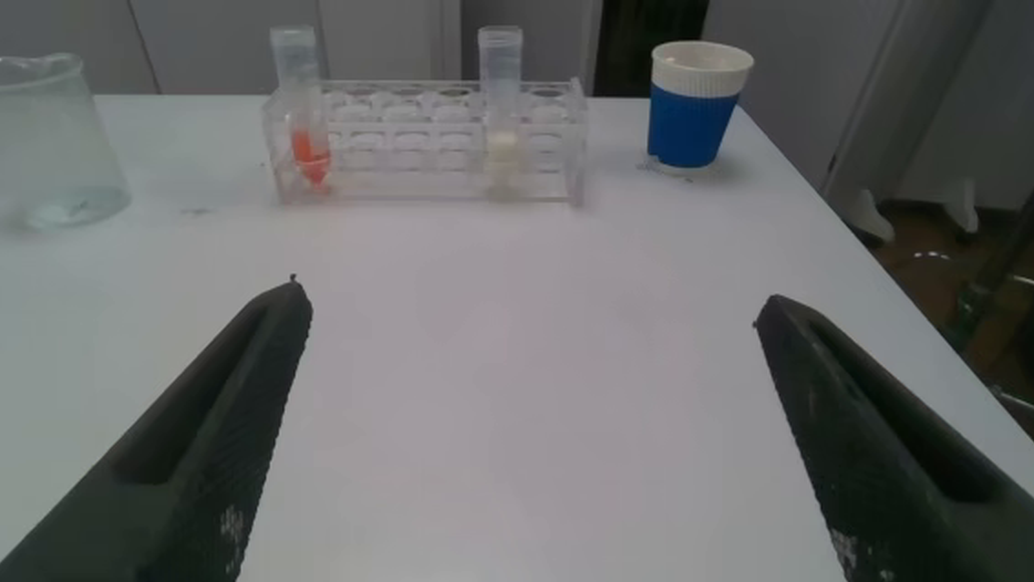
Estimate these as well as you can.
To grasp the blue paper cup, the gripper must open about 6.2 cm.
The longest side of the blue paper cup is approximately 9.7 cm.
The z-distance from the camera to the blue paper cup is 44.2 cm.
